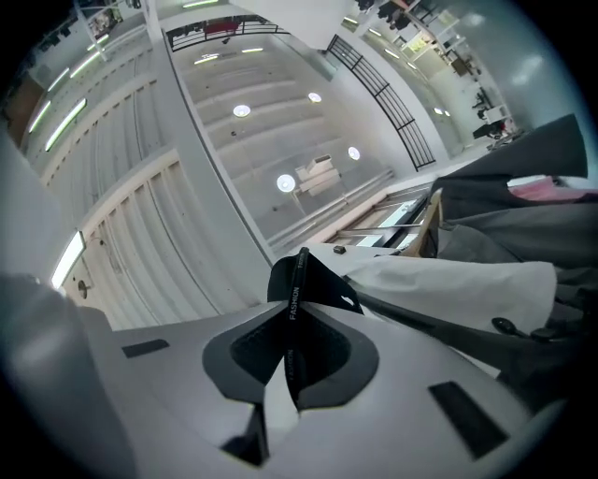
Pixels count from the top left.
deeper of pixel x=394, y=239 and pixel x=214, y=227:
pixel x=394, y=239
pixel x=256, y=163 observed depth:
16.2 ft
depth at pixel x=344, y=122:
18.5 ft
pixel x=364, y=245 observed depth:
7.8 ft
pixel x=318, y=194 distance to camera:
15.7 ft
